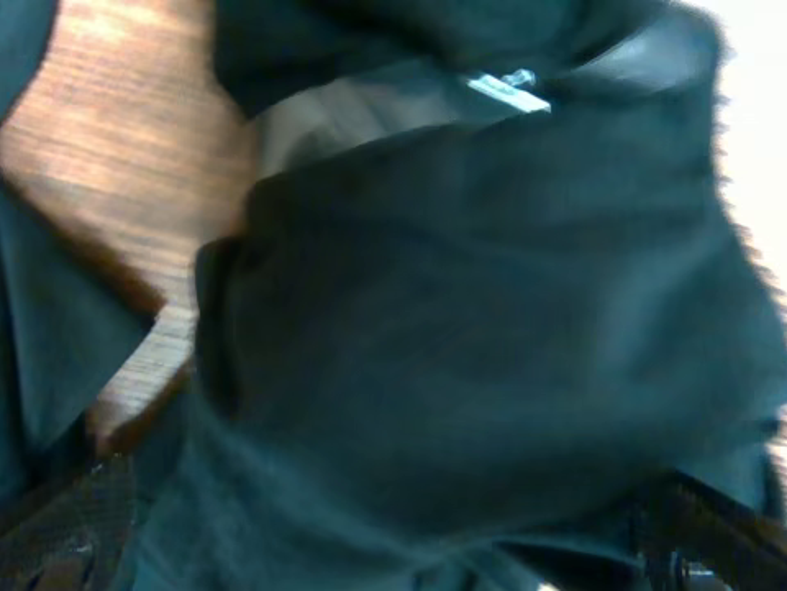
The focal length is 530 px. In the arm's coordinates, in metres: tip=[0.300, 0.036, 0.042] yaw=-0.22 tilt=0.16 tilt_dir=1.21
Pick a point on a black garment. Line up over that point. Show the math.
Black garment: pixel (2, 334)
Where the gripper would land: (384, 486)
Offset right in the image ≈ -0.084 m
Offset up in the image ≈ 0.017 m
Image right, in the arm's axes = (cos(yaw), sin(yaw)) = (cos(-0.22), sin(-0.22)) = (0.976, -0.218)
Image up, in the arm's axes = (-sin(yaw), cos(yaw)) = (0.218, 0.976)
Move = offset right × image right + offset up × image up = -0.084 × (0.976, -0.218) + 0.017 × (0.218, 0.976) = (-0.078, 0.035) m
New position = tip + move = (0.300, 0.036) + (-0.078, 0.035) = (0.222, 0.071) m
Length of the move = √((-0.078)² + 0.035²) = 0.085 m
Lined up already (within 0.02 m)? 0.085 ≥ 0.02, so no
